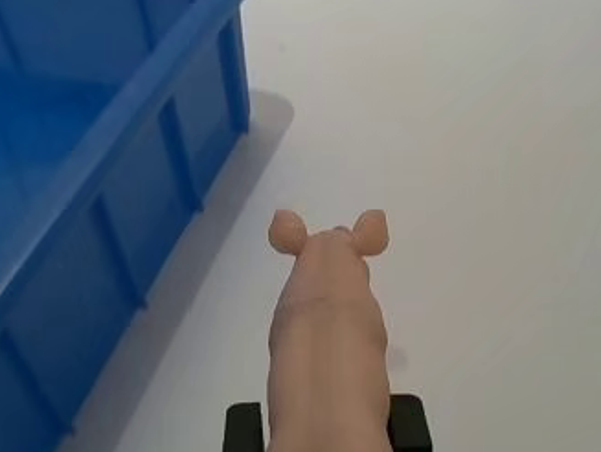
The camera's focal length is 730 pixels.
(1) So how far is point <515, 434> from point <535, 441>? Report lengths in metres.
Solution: 0.006
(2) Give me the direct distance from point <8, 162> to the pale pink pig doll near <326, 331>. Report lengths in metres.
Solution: 0.187
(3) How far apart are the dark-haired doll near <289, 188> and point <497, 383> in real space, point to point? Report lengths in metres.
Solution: No dark-haired doll in this image.
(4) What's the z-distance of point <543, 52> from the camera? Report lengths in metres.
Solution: 0.328
